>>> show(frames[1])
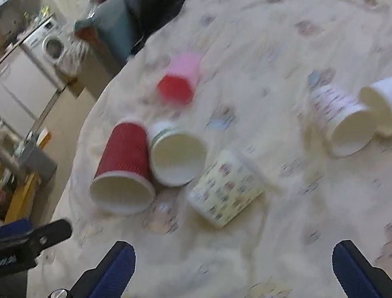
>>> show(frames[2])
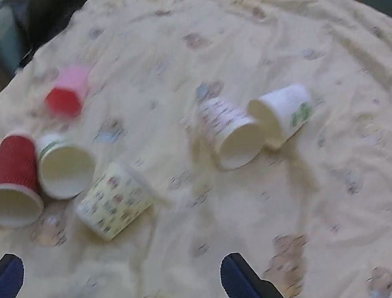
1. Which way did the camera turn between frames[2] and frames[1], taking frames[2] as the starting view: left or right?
left
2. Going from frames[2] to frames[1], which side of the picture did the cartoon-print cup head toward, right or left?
right
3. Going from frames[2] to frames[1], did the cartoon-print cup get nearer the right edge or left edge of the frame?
right edge
